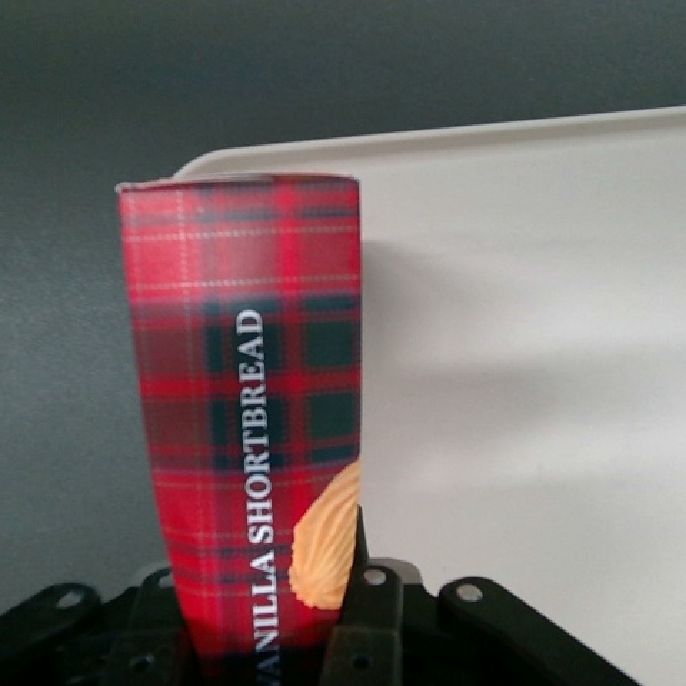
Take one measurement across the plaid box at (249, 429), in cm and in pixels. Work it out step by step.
Actual size ≈ 3.7 cm
Edges: (148, 433), (358, 426)
Size in pixels = √((358 − 148)² + (433 − 426)²) = 210 px
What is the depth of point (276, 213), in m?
0.089
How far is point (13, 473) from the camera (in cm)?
22.0
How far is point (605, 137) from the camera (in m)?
0.232
